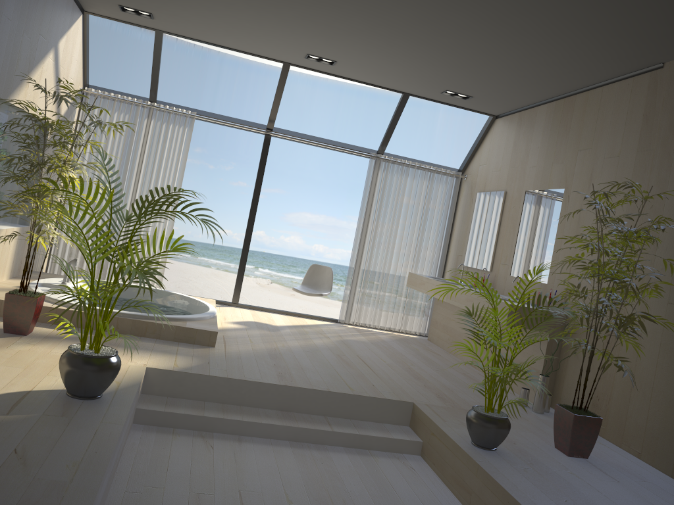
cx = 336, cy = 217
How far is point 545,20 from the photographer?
12.9 feet

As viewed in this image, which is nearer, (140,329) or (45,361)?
(45,361)

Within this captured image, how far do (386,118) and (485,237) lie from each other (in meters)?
11.4

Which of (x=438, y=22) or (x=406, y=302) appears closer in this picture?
(x=438, y=22)

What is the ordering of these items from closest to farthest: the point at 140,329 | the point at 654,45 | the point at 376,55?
the point at 654,45, the point at 140,329, the point at 376,55

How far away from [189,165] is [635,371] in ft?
46.6

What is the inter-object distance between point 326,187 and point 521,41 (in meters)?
13.0

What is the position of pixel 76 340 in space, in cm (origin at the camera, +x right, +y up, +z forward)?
(-180, -85, 401)

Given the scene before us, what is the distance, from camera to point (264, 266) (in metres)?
17.1

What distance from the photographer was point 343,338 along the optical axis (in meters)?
6.11

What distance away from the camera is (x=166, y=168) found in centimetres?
648

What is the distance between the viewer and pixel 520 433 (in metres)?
3.85

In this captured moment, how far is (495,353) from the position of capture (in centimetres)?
312

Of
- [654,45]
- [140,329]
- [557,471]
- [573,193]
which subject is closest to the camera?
[557,471]

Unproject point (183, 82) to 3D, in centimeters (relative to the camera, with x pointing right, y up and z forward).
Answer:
(-429, 379, 1632)

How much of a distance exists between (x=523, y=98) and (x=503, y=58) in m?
1.13

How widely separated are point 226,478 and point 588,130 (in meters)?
3.99

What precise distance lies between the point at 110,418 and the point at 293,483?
39.5 inches

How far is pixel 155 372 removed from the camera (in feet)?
12.2

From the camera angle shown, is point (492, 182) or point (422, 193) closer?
point (492, 182)

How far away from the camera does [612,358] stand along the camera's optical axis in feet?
12.1

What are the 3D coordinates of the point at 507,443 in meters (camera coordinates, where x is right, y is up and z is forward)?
(1.04, -1.39, 3.58)

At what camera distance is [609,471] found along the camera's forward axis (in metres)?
3.42
